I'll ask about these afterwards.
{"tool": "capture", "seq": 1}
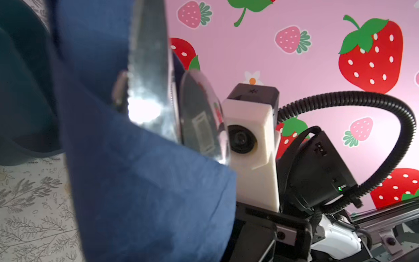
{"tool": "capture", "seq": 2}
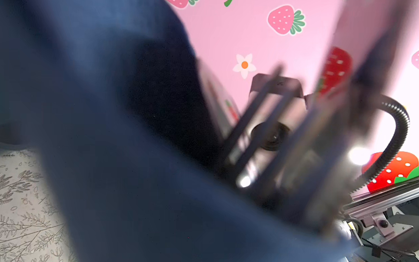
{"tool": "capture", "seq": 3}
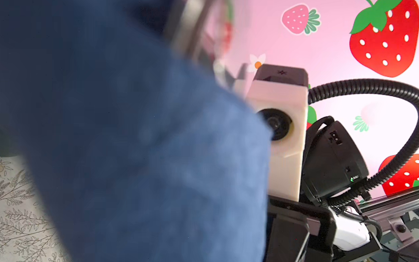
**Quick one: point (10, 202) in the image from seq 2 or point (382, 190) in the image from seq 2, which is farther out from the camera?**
Point (382, 190) in the image from seq 2 is the farther one.

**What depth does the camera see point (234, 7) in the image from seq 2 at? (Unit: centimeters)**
The depth is 60.2 cm.

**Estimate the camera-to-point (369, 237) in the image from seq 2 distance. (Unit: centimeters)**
Point (369, 237) in the image from seq 2 sits about 68.5 cm away.

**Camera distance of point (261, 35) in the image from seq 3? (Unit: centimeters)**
The camera is 60.9 cm from point (261, 35) in the image from seq 3.

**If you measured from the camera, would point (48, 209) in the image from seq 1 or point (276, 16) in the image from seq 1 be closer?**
It's point (48, 209) in the image from seq 1.

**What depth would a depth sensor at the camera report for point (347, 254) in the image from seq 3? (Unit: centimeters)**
40.3 cm or so.

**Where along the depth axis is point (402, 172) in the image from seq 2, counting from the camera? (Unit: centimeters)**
Close to 65.0 cm.

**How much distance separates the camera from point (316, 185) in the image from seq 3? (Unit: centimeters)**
19.9 cm or so.

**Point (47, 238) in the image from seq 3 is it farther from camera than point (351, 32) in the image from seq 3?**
no

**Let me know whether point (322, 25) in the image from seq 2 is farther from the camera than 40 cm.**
yes

